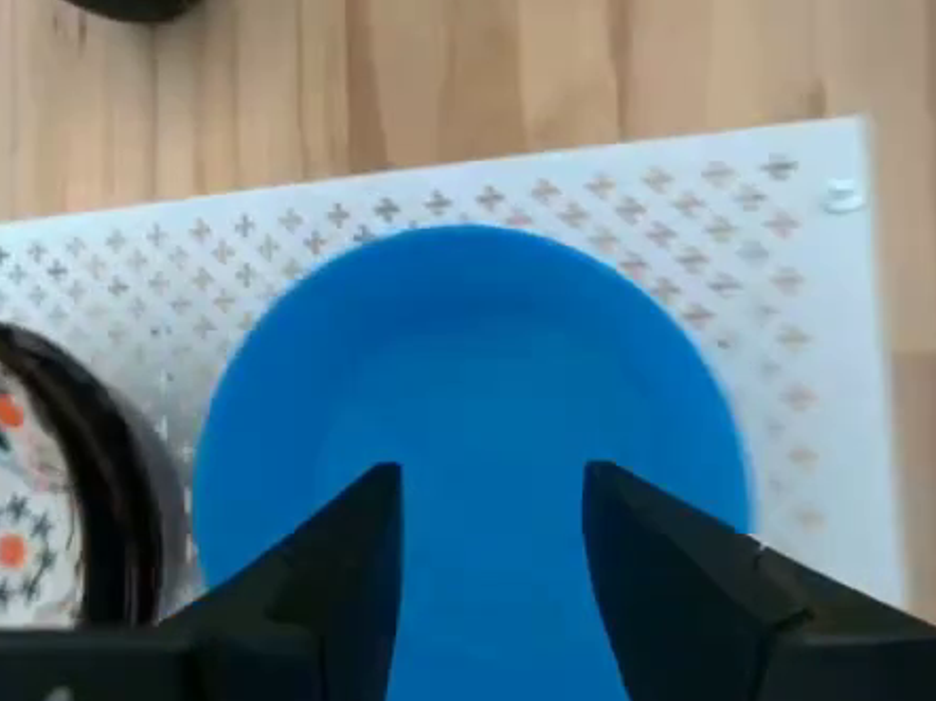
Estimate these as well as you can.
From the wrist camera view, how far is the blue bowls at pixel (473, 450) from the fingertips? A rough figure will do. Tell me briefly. Measured at the fingertips, my distance to the blue bowls at pixel (473, 450) is 3 in.
